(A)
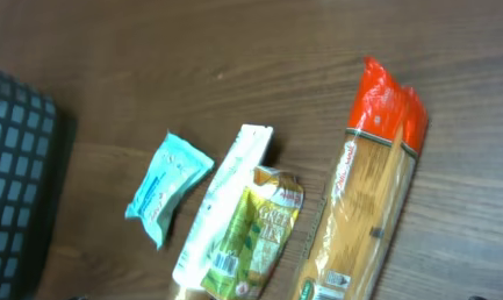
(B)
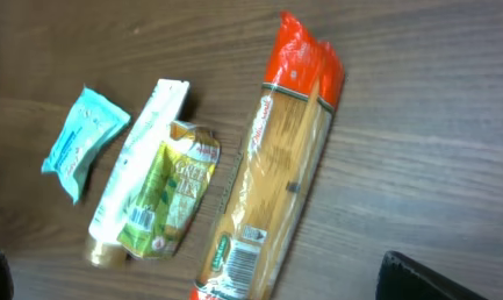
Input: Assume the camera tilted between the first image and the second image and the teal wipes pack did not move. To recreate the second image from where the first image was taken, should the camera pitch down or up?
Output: down
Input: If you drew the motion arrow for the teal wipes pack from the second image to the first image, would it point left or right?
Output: right
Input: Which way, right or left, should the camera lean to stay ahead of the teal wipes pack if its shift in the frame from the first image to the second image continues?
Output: left
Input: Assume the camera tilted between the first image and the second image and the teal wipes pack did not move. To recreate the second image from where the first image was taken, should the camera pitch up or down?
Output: down
